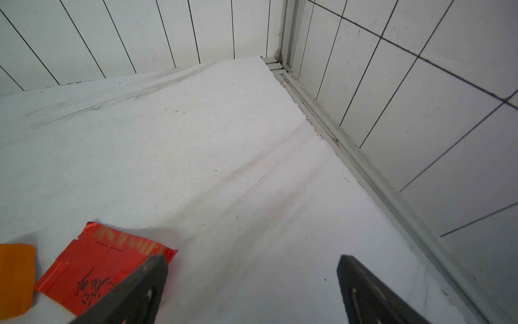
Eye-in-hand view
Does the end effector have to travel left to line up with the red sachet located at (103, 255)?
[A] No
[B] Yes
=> [B]
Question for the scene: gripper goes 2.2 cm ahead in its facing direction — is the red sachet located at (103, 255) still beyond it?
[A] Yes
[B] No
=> [A]
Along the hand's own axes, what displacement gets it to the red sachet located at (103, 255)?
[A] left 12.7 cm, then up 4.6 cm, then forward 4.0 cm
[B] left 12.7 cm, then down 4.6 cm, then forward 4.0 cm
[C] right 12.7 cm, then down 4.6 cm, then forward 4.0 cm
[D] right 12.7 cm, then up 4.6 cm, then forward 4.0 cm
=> [B]
